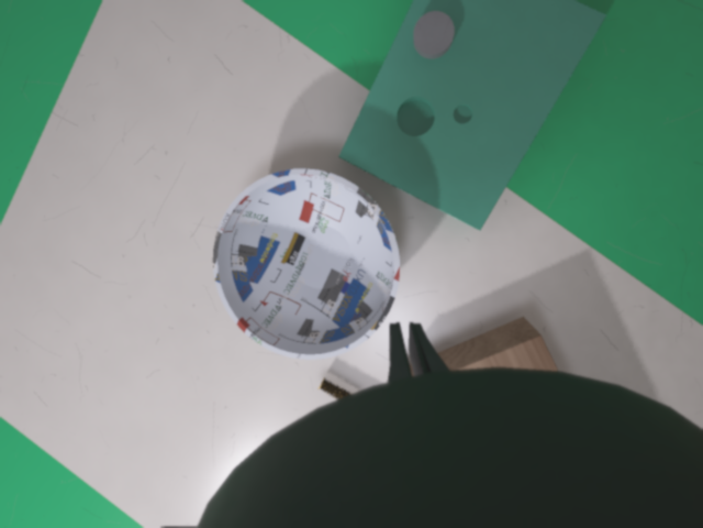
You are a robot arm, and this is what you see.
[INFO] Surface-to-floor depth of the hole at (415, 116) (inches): 0.3
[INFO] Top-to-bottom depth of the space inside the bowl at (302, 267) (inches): 1.7
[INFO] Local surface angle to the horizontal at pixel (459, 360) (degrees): 90
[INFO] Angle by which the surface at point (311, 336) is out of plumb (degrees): 28
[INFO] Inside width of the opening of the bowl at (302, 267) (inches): 4.1
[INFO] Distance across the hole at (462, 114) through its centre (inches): 0.4
